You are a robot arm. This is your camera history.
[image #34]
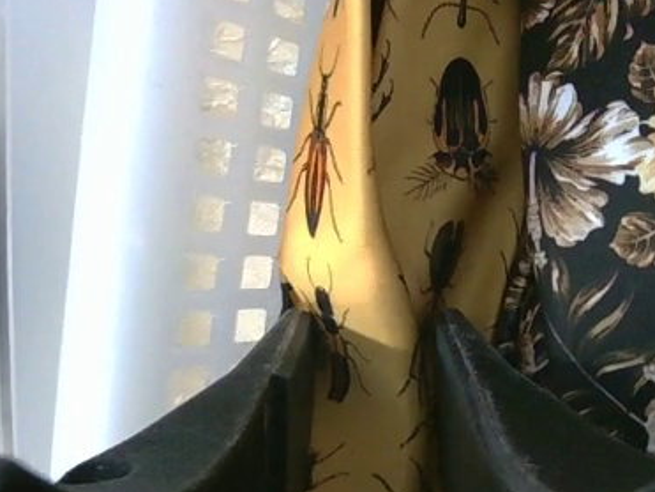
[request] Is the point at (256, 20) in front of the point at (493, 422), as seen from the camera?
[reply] no
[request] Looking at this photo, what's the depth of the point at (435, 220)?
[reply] 119 mm
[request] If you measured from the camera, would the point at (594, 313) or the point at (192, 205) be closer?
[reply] the point at (594, 313)
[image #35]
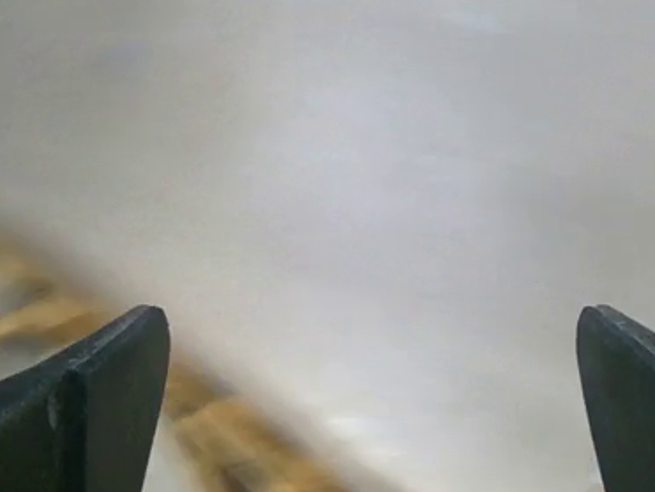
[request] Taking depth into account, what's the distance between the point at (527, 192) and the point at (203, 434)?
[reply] 158 mm
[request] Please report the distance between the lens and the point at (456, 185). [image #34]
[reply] 120 mm
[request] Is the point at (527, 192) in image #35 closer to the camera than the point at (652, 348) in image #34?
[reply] no
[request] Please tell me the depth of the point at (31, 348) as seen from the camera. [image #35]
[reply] 350 mm
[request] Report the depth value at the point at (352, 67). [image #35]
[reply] 296 mm
